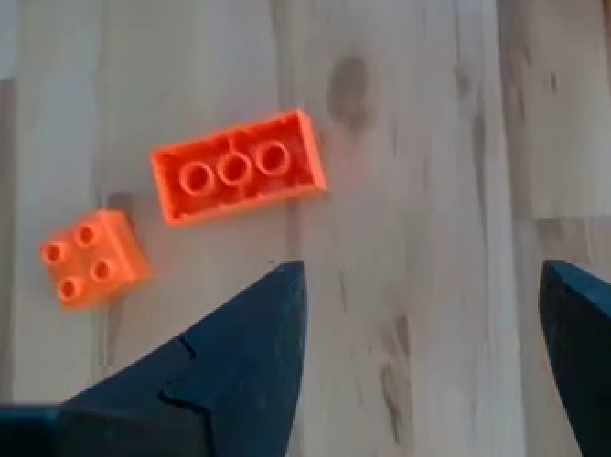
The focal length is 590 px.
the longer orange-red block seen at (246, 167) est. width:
3.3 centimeters
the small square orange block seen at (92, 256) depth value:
24.1 centimeters
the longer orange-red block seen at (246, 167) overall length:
6.7 centimeters
